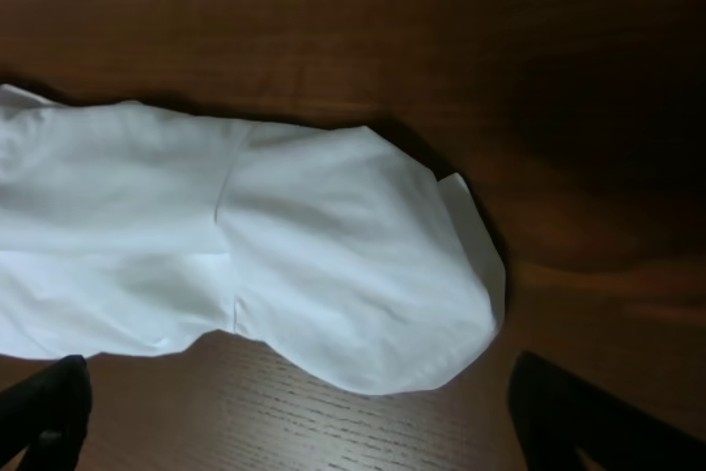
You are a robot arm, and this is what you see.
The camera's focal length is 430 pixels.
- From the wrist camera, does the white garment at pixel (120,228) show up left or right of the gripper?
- Left.
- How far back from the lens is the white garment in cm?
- About 24.8 cm.
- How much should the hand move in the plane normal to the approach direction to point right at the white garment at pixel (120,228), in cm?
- Left by 10.3 cm, down by 2.9 cm.
